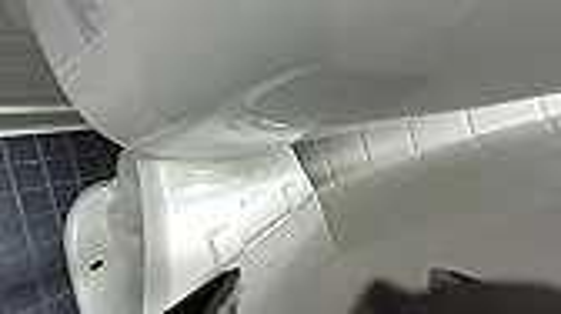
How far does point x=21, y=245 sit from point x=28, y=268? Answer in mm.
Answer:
approx. 40 millimeters
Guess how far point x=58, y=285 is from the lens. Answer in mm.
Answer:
approx. 521 millimeters
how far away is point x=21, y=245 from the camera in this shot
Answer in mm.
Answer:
approx. 485 millimeters
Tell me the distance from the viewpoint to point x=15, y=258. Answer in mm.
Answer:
approx. 477 millimeters
